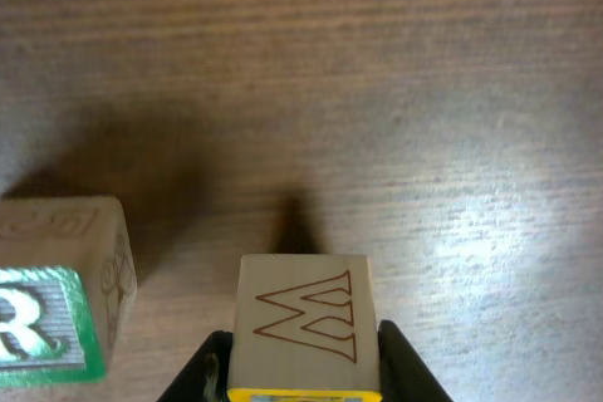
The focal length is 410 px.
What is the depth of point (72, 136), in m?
0.093
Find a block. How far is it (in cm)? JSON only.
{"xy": [23, 289], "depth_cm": 7.5}
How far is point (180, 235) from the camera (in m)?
0.107
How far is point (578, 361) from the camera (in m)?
0.149
